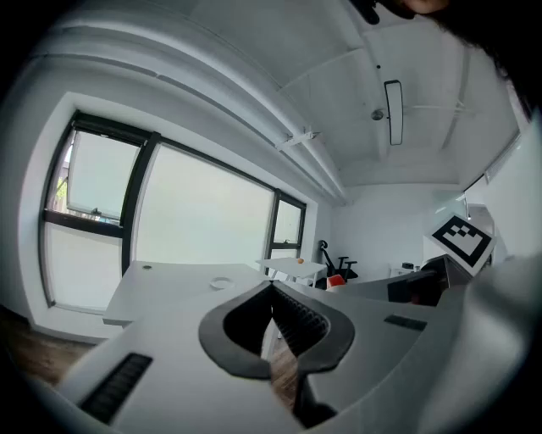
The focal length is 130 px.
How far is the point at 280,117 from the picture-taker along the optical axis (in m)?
0.775

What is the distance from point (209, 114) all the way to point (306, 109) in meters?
1.060

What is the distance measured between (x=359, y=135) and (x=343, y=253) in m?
2.241

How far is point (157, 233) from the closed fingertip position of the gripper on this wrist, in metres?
0.932

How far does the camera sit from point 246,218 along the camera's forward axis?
4.018 ft

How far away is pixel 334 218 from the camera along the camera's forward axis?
8.772 feet

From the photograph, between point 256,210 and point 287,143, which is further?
point 256,210

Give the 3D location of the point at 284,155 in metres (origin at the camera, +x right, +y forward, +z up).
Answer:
(0.142, 1.234, 0.628)

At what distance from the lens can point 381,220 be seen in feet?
6.960

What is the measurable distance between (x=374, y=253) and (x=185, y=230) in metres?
3.076

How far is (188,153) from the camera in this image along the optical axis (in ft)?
2.389

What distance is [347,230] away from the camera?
8.169 feet

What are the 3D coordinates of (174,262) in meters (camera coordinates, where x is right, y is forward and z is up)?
(-0.701, 0.774, -0.334)

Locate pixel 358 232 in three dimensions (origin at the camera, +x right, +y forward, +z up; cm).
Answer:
(183.0, 235.8, -33.6)

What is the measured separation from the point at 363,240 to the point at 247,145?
2.710 metres

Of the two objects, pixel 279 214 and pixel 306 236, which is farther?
pixel 306 236

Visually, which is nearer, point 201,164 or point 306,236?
point 201,164

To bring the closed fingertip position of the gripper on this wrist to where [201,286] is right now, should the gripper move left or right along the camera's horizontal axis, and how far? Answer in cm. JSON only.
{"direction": "left", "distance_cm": 27.4}

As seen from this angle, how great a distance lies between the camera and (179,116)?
0.557m

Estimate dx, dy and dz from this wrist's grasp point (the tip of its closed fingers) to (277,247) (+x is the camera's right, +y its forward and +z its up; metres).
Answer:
(0.072, 1.486, -0.346)

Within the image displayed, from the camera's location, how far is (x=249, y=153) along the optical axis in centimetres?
95.6

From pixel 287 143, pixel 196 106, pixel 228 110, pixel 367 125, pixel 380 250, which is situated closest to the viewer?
pixel 196 106

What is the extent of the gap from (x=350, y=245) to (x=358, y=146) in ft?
6.281

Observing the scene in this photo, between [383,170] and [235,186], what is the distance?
2899 millimetres

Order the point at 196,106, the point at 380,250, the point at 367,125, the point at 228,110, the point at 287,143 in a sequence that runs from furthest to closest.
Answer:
the point at 380,250
the point at 367,125
the point at 287,143
the point at 228,110
the point at 196,106

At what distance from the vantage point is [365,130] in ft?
4.260

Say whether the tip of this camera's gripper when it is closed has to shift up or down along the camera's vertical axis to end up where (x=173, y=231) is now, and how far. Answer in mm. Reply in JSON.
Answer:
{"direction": "down", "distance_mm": 51}
